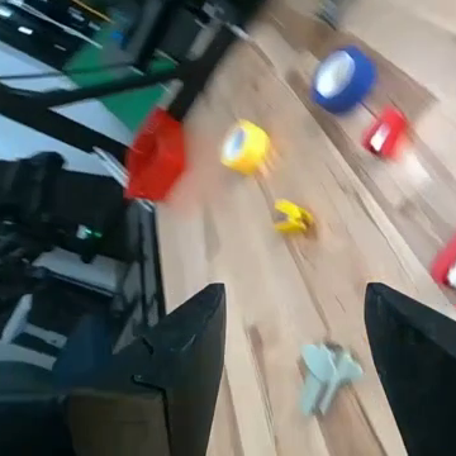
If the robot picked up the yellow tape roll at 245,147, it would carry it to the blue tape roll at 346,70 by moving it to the right in the frame.
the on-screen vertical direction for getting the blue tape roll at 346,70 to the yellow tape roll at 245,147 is down
